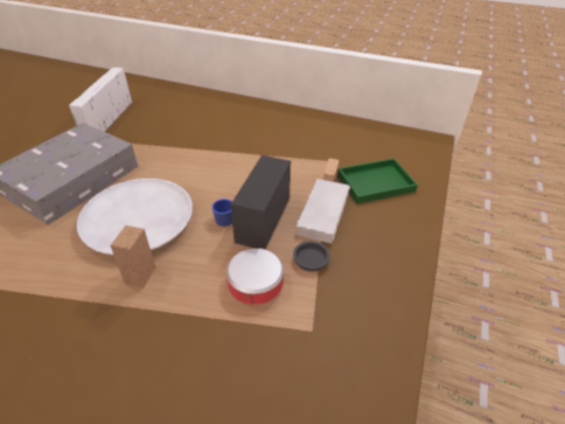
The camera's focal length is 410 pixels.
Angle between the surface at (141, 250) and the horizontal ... 90 degrees
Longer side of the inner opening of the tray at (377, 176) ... 11.7 centimeters
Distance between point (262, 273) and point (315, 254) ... 11.3 centimeters
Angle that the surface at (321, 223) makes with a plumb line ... 90 degrees
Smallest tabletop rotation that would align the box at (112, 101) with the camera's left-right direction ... 81 degrees
